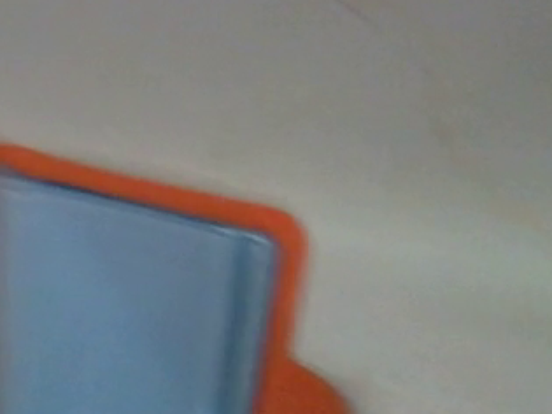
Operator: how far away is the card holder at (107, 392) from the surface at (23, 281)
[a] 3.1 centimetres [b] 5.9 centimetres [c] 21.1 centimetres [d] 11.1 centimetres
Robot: [a] 3.1 centimetres
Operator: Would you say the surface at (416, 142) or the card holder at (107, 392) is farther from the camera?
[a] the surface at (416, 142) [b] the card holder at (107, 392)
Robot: [b] the card holder at (107, 392)
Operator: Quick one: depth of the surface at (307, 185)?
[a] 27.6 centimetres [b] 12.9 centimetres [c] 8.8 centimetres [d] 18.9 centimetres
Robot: [b] 12.9 centimetres
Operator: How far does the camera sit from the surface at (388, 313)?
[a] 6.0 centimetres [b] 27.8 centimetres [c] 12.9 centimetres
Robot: [c] 12.9 centimetres
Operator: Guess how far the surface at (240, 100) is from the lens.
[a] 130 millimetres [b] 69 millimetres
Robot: [a] 130 millimetres
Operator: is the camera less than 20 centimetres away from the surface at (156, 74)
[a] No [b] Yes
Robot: [b] Yes
